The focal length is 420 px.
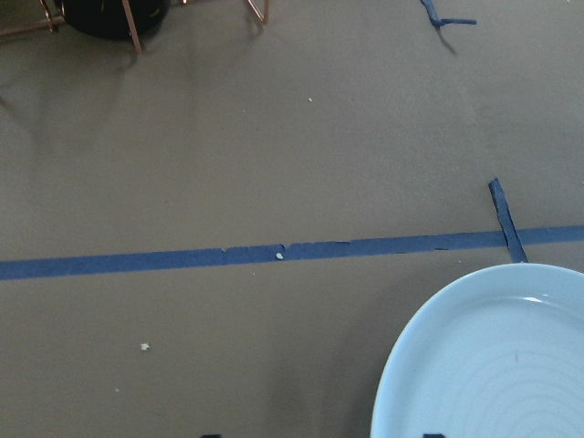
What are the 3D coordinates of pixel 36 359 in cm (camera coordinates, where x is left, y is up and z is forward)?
(11.4, -6.2, 18.9)

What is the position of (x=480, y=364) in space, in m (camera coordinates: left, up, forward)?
(-0.093, -0.071, 0.210)

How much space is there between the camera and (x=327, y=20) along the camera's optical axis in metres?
0.308

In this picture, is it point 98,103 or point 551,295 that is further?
point 98,103

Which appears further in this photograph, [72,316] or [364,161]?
[364,161]

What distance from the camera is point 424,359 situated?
204 millimetres

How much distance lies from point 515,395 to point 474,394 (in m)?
0.021

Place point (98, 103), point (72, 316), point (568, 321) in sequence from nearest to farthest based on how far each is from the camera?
point (72, 316) → point (568, 321) → point (98, 103)

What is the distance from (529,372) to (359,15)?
0.261 m

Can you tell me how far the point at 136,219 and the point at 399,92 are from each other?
188 mm

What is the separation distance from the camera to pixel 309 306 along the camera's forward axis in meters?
0.215

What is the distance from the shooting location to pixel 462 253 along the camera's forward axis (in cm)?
24.0

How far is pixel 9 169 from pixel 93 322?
0.099 metres

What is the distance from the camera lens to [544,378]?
0.696 ft

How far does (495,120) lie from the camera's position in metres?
0.287

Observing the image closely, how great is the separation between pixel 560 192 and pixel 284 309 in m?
0.193

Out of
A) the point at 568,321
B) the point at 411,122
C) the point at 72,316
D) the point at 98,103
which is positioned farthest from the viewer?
the point at 411,122

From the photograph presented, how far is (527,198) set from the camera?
0.263 meters

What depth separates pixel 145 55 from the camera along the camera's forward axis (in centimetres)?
27.2

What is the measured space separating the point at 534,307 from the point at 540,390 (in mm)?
41

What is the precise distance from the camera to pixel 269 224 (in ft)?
0.763

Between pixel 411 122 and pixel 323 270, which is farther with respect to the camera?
pixel 411 122

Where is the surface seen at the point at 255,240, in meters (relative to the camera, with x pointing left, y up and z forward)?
(0.020, -0.010, 0.227)
